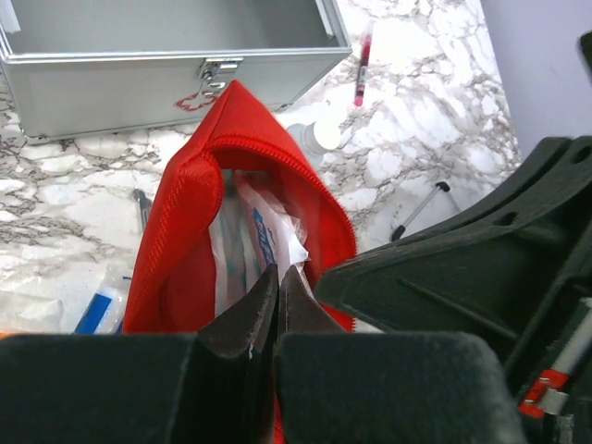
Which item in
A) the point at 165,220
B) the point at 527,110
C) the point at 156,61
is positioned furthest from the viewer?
the point at 527,110

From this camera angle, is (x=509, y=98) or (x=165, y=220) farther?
(x=509, y=98)

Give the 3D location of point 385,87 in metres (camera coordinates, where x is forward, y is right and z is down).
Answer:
(0.520, 0.124, -0.200)

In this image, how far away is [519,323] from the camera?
136 millimetres

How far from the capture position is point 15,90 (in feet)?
0.682

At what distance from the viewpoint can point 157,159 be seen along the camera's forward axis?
33.1cm

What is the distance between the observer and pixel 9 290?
259 mm

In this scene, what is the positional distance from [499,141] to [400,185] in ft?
0.991

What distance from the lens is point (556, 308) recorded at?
0.127 m

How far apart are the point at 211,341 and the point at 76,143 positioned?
0.969 ft

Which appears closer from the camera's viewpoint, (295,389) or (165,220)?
(295,389)

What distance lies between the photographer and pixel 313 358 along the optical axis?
3.2 centimetres

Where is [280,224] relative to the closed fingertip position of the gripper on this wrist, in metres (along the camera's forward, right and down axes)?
(0.007, -0.001, -0.020)

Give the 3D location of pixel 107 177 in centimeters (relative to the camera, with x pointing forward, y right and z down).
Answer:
(30.7, -16.3, -4.2)

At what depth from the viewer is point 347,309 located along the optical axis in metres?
0.157

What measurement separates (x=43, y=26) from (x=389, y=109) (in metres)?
0.406

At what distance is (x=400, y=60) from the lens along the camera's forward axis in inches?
21.61

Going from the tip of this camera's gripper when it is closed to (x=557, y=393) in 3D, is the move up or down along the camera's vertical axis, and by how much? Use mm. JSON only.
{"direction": "down", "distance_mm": 40}

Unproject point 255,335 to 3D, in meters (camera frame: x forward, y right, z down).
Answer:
(0.078, -0.009, 0.024)

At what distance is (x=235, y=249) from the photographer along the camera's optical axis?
0.570 ft

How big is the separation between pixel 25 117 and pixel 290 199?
206 millimetres

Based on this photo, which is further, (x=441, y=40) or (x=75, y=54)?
(x=441, y=40)

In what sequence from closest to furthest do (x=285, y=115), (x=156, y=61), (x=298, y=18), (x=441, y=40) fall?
(x=156, y=61) < (x=298, y=18) < (x=285, y=115) < (x=441, y=40)

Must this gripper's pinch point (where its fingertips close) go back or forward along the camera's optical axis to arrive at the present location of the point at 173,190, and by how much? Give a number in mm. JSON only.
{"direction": "back", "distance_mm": 31}

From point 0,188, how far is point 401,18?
577 millimetres

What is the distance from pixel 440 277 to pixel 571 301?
4.3 cm

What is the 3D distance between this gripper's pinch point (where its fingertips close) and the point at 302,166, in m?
0.044
